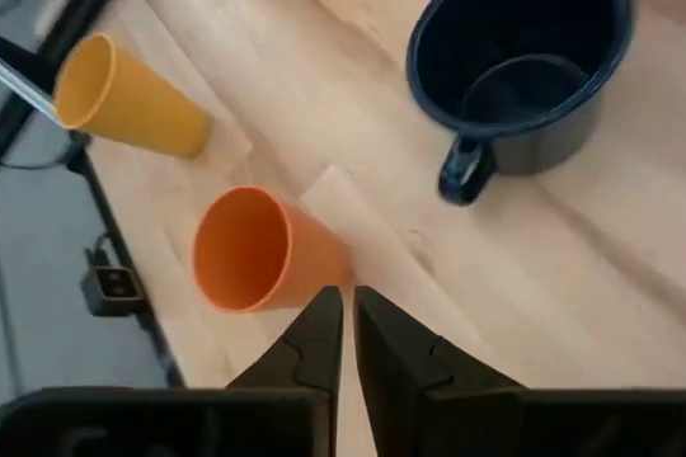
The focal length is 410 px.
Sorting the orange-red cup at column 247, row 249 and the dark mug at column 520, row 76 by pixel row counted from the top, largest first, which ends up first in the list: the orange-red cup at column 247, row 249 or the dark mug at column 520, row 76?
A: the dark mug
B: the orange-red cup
B: the orange-red cup
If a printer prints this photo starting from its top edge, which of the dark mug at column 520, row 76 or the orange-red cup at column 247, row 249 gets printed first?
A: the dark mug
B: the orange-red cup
A: the dark mug
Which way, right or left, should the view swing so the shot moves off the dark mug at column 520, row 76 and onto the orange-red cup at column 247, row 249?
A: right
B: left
B: left
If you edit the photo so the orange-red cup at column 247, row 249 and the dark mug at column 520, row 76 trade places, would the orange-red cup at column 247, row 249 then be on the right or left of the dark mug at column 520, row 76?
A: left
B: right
B: right
